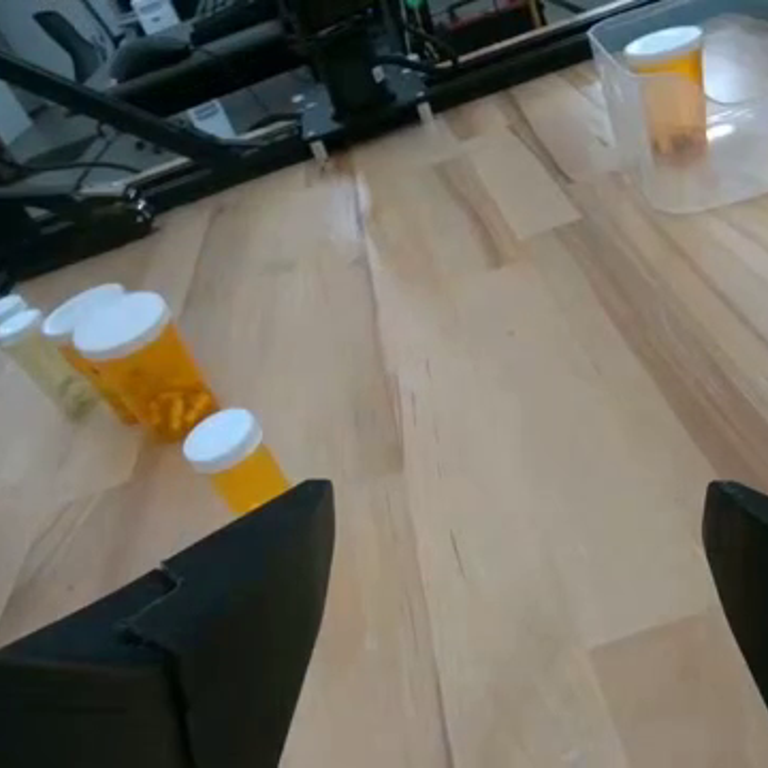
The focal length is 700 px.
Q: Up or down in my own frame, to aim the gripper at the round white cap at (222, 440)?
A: Go down.
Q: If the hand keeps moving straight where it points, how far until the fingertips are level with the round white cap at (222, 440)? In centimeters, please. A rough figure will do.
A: The round white cap at (222, 440) is 12cm ahead.
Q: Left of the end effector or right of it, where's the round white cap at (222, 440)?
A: Pretty sure it's left.
